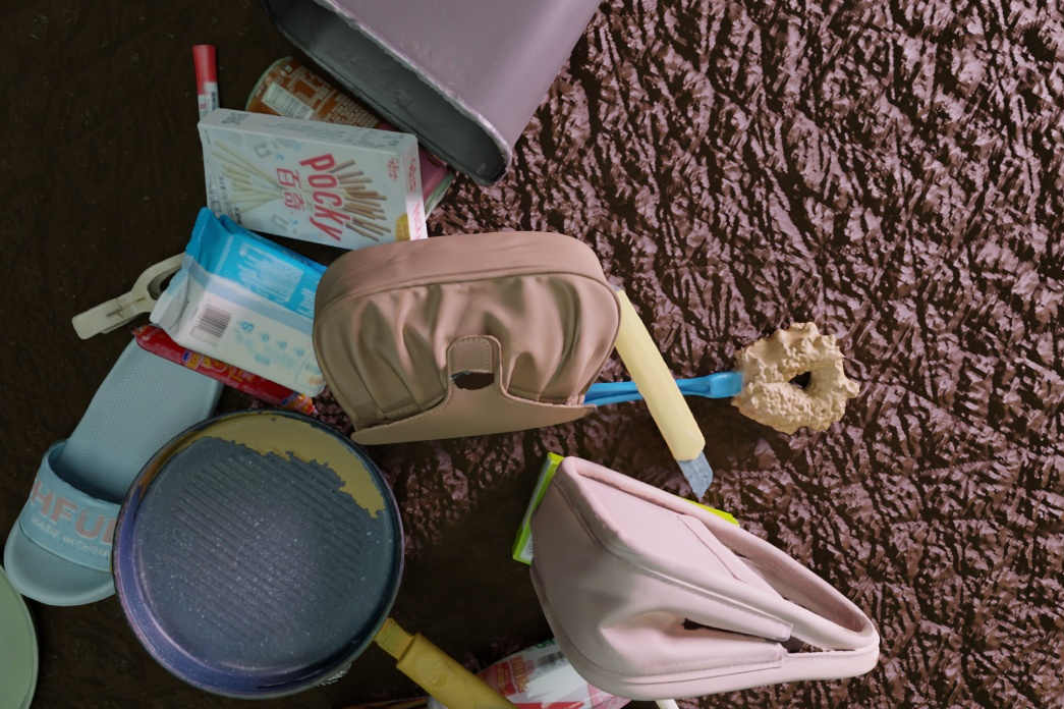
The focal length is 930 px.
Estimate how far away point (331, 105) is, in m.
0.639
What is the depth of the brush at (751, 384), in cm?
70.5
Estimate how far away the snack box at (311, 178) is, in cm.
64.5
